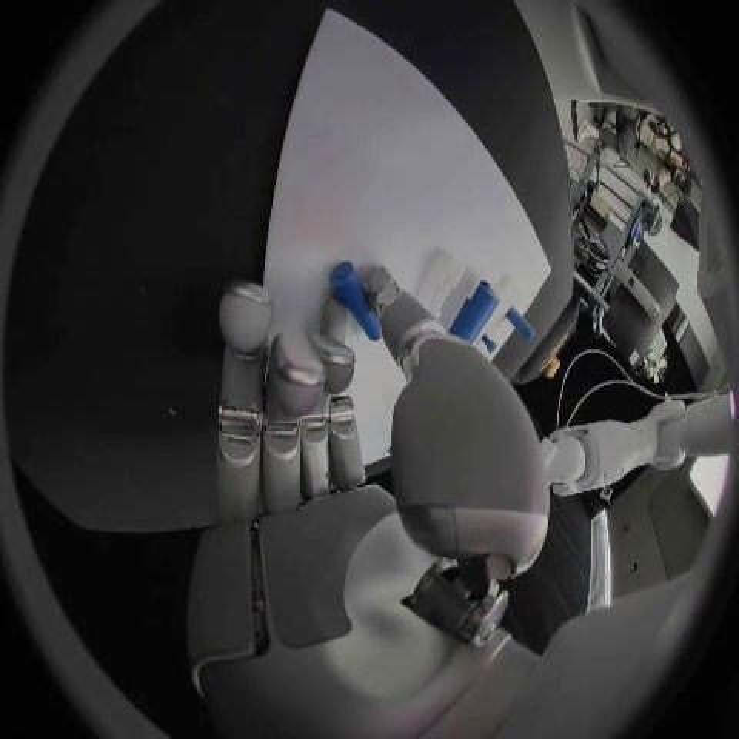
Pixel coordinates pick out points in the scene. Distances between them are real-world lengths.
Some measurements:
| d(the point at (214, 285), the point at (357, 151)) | 91 millimeters. |
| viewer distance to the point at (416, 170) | 95 millimeters. |
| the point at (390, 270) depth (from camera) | 132 millimeters. |
